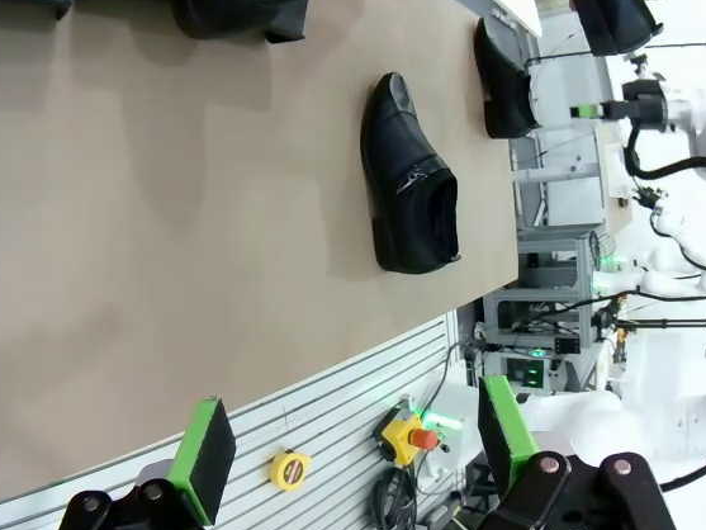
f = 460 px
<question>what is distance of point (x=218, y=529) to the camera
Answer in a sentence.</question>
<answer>It's about 55.5 cm away.</answer>
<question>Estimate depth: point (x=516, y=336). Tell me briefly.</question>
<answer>274.9 cm, roughly.</answer>
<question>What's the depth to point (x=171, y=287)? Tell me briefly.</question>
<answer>About 38.4 cm.</answer>
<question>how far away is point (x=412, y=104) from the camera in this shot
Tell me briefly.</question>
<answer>61.4 cm.</answer>
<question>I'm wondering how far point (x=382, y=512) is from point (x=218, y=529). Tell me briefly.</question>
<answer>Estimated: 34.5 cm.</answer>
